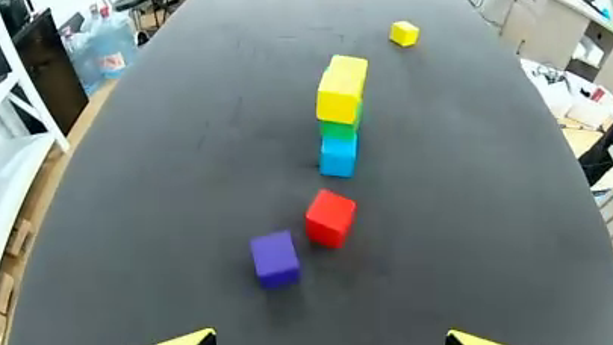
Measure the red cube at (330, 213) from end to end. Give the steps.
Physical size ≈ 4.0 cm
Edges: (319, 242), (338, 196)
Size in pixels = sqrt((338 - 319)^2 + (242 - 196)^2) = 50 px
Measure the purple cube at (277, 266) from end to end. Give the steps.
Physical size ≈ 3.8 cm
Edges: (269, 235), (282, 285)
Size in pixels = sqrt((282 - 269)^2 + (285 - 235)^2) = 52 px
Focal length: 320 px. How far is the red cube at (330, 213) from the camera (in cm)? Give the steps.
Depth = focal length * physical size / size in pixels = 320 * 4.0 / 50 = 25.6 cm
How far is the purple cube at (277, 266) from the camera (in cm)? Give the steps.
Depth = focal length * physical size / size in pixels = 320 * 3.8 / 52 = 23.4 cm
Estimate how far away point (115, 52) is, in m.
1.46
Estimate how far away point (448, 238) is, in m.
0.28
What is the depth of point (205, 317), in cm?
22.5
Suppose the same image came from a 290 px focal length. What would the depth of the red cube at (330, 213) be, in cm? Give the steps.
Depth = focal length * physical size / size in pixels = 290 * 4.0 / 50 = 23.2 cm
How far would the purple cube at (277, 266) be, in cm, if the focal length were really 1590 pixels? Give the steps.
Depth = focal length * physical size / size in pixels = 1590 * 3.8 / 52 = 116.2 cm
